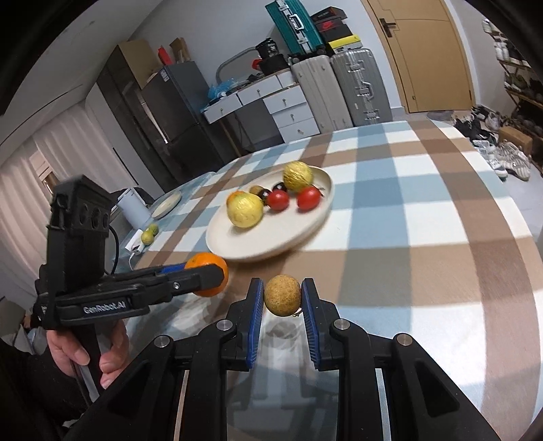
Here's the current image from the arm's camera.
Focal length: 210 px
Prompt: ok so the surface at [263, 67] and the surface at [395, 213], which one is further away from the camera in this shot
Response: Farther: the surface at [263, 67]

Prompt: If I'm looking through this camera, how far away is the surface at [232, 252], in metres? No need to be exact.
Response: I'd estimate 0.28 metres.

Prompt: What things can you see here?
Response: There is a table with a checked cloth, a white plate of fruit, a black gripper holding a small brown round item, an orange fruit, a hand, suitcases, drawers, a door and some shoes.

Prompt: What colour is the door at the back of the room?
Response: Light brown

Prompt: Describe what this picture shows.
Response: A black gripper holds a small brown round item over a table with a checked cloth, where a white plate of fruit sits, while a person's hand at the left holds another black device near an orange fruit.

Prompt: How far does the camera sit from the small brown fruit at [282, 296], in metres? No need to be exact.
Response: It's 0.12 metres away.

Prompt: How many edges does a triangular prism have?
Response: A triangular prism has nine edges.

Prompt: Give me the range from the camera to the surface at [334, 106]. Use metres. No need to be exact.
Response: That's 1.50 metres.

